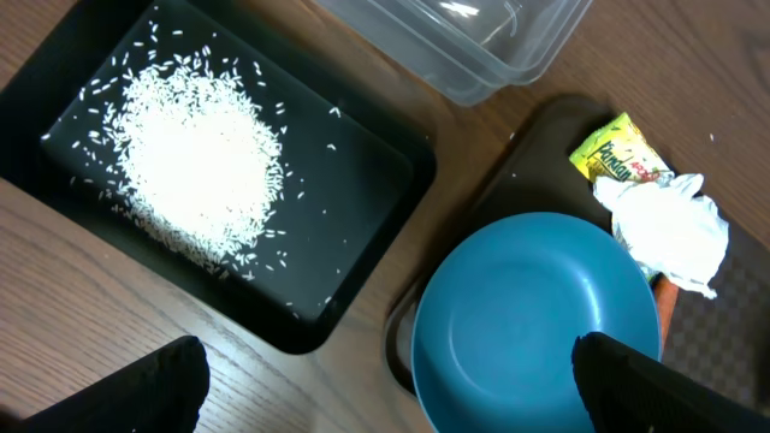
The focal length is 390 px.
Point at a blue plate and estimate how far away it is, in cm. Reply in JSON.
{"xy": [538, 283], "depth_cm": 34.1}
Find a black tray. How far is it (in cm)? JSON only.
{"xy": [362, 182], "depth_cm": 32.5}
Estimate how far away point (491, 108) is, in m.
0.346
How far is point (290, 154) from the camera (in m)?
0.317
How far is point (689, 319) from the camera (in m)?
0.364
